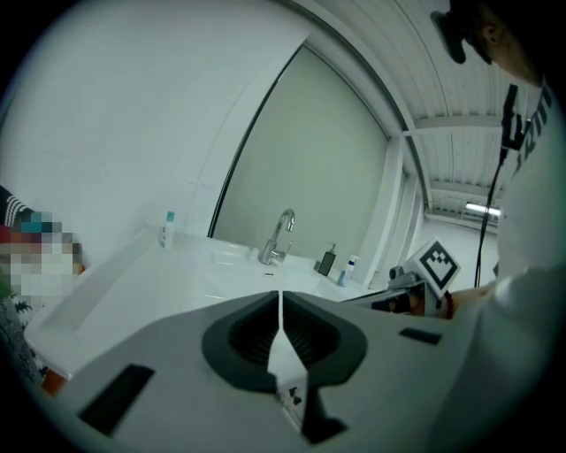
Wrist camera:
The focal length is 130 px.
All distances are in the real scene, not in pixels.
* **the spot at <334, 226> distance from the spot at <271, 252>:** 29.9 in
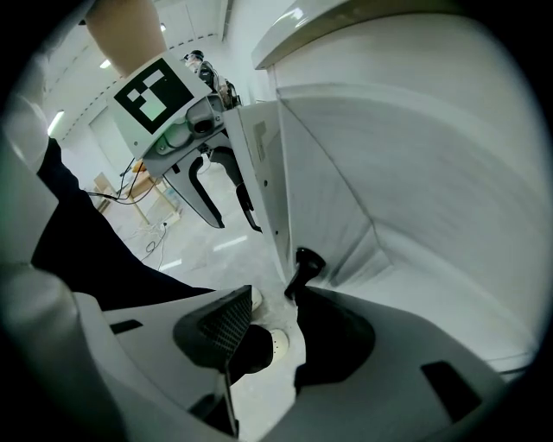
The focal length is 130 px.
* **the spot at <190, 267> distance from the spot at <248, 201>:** 34.1 in
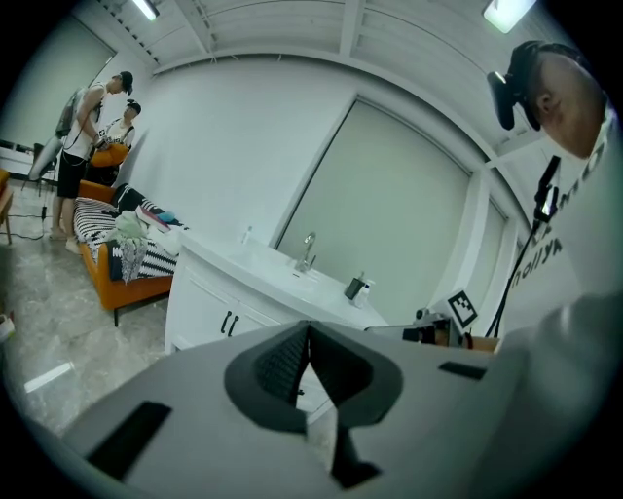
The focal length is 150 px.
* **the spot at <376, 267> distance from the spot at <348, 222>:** 17.8 in
